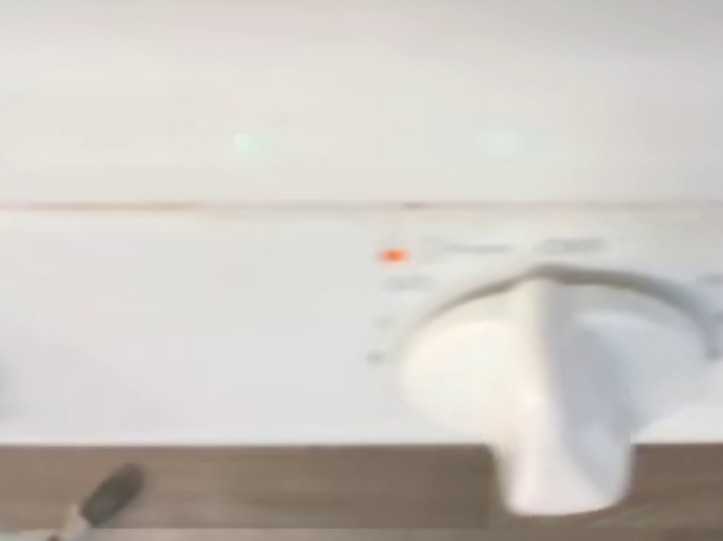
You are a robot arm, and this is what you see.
Which sits further from the lens, the surface at (686, 40) or the surface at (586, 447)?
Answer:
surface at (586, 447)
Is the surface at (651, 110) more remote from the camera than the surface at (439, 315)?
Answer:
Nope
How far does the surface at (443, 301) lie from the point of view of this shot? I need it in centimetres. Digits only.
Answer:
19.2
